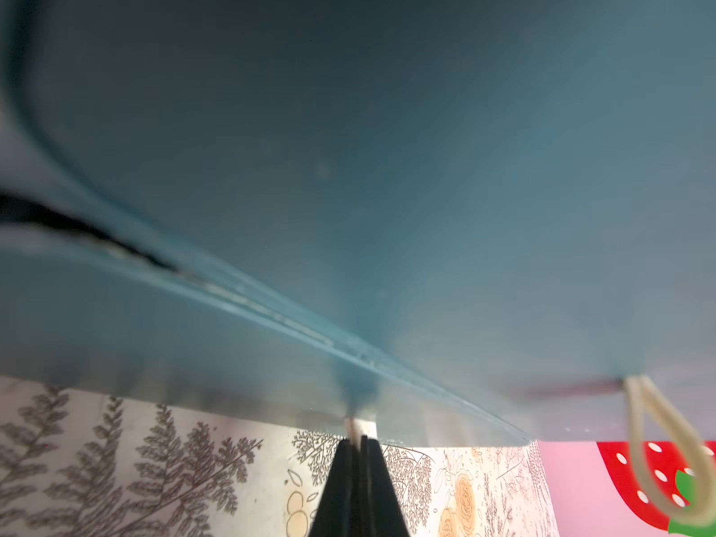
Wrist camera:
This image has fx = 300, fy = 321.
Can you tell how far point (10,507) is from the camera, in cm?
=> approx. 6 cm
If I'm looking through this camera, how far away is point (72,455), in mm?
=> approx. 73 mm
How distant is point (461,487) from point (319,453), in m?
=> approx. 0.16 m
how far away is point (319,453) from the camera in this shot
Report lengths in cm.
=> approx. 12 cm
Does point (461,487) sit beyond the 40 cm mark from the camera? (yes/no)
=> no
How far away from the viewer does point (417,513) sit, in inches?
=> approx. 6 in
